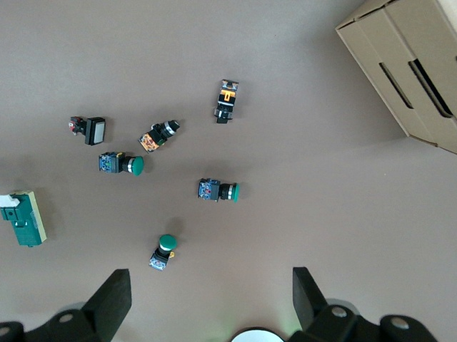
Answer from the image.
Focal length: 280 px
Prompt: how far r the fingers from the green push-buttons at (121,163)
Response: 16.9 in

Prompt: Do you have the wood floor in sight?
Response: no

